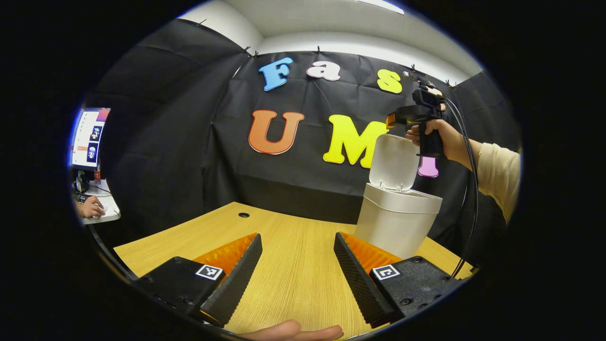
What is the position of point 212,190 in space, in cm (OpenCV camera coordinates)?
(-50.9, 10.8, 75.1)

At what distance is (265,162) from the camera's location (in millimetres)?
742

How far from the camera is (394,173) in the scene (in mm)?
405

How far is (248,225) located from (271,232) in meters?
0.09

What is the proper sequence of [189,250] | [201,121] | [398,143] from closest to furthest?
[189,250], [398,143], [201,121]

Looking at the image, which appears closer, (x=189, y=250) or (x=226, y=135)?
(x=189, y=250)

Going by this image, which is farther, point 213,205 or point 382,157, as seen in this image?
point 213,205

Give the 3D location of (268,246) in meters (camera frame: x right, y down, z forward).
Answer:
(-0.091, 0.227, 0.360)

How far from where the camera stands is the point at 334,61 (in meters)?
0.73

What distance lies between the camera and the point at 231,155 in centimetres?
73.6

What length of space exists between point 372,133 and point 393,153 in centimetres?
34.8

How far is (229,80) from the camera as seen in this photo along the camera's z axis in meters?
0.72

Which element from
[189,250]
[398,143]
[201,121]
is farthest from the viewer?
[201,121]

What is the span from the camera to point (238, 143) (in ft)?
2.44

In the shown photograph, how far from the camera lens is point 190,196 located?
65.3 centimetres

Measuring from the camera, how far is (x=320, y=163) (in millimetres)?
728

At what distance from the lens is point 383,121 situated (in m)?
0.69

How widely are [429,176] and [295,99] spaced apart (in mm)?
910

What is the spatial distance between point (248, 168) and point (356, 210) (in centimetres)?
59.1

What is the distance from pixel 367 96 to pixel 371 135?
0.916 ft

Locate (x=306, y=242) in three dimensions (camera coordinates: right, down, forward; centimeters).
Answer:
(1.4, 23.9, 41.9)

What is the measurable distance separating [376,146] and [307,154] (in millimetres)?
388
